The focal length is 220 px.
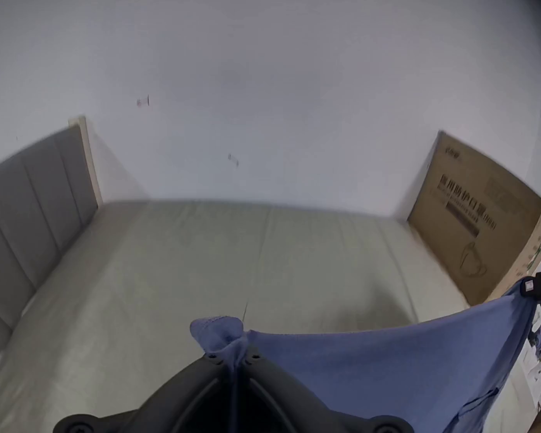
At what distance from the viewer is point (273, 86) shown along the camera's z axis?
69.3cm

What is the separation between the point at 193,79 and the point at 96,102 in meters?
0.38

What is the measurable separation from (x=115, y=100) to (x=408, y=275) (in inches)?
47.73

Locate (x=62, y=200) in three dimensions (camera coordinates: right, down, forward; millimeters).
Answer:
(-665, -83, 498)

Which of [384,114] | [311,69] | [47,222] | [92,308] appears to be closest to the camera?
[92,308]

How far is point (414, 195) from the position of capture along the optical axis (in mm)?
1006

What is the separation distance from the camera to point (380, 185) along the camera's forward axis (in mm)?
951

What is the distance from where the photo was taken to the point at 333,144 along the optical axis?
0.83 m

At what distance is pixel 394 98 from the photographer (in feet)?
2.45

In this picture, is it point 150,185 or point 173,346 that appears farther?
point 150,185

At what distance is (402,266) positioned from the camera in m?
0.70

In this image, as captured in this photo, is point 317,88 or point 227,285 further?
point 317,88

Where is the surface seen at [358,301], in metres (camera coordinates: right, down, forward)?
(0.244, 0.216, 0.538)

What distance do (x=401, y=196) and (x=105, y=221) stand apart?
130.8 centimetres

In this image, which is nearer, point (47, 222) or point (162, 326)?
point (162, 326)

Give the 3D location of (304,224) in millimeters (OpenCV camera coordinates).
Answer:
(126, 27, 819)

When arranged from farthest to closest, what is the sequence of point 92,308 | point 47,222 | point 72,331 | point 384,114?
point 384,114 > point 47,222 > point 92,308 > point 72,331

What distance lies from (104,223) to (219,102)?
0.60m

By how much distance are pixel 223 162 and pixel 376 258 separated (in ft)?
2.15

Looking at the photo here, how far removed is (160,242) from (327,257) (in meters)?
0.52

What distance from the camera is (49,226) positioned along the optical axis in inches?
16.92

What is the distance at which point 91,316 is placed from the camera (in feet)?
1.13

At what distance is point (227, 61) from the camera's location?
2.044ft
